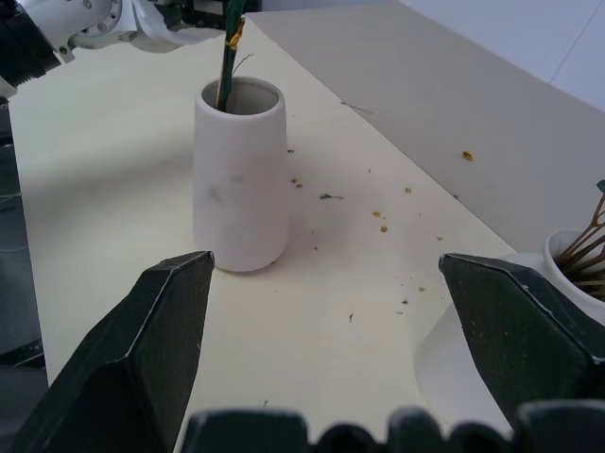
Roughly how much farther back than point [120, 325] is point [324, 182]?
13.5 inches farther.
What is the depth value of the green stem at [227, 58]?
I'd say 8.6 inches.
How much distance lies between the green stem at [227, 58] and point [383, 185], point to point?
9.8 inches
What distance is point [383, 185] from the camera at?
Around 16.5 inches.
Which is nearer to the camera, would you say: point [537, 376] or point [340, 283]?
That's point [537, 376].
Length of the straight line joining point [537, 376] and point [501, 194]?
I'd say 16.5 inches.
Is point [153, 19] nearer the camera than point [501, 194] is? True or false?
true
